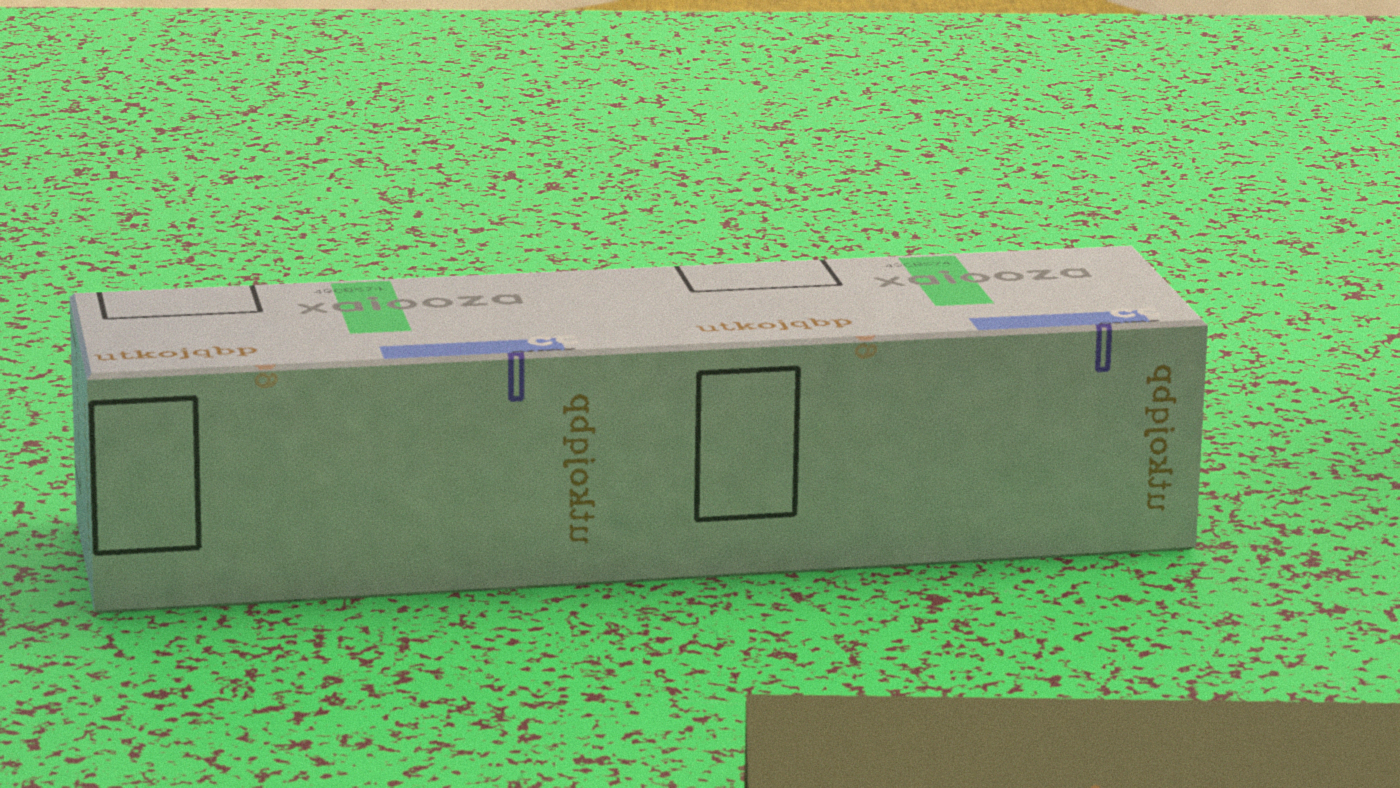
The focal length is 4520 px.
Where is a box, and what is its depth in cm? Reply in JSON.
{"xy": [630, 425], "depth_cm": 70.6}
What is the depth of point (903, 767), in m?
0.61
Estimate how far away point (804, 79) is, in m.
1.00
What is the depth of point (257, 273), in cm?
86.5
